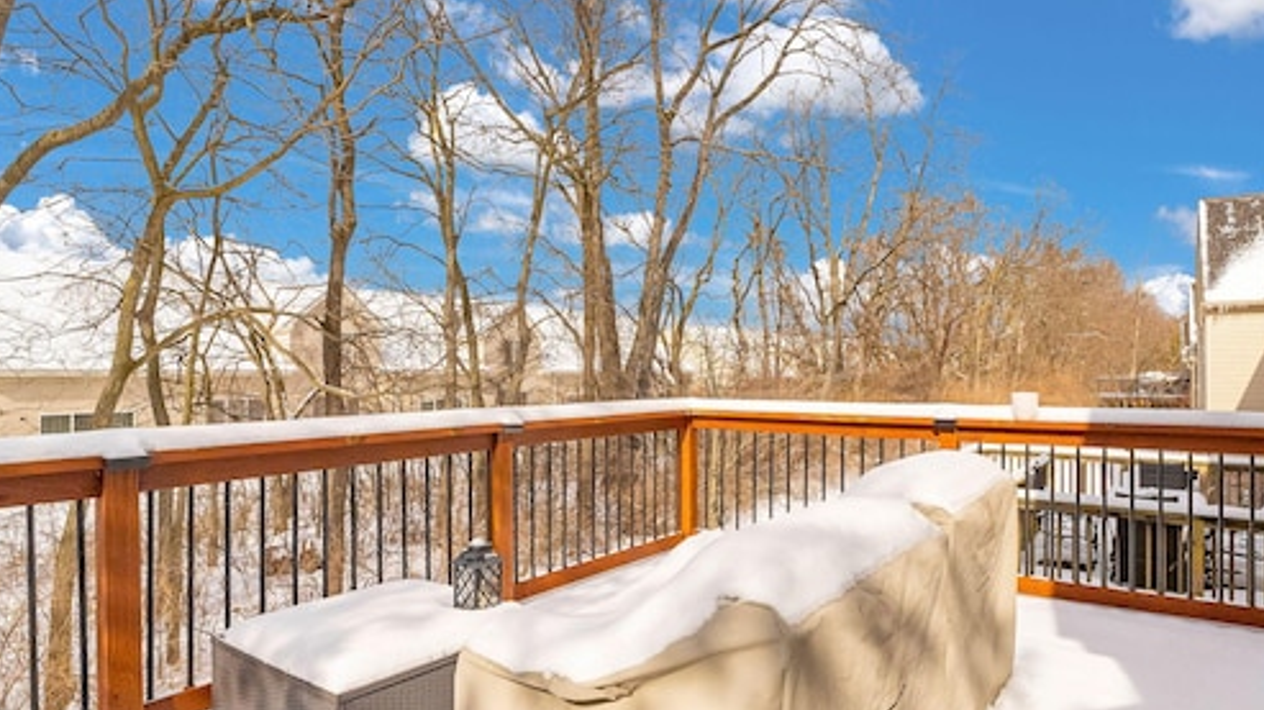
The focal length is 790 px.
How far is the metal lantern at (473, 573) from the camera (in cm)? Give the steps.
Opposite edges: (476, 538), (475, 610)
Actual span ≈ 23.2 cm
Span in pixels = √((476 - 475)² + (610 - 538)²) = 72 px
Distance = focal length · actual span / span in pixels = 790 · 23.2 / 72 = 254.6 cm
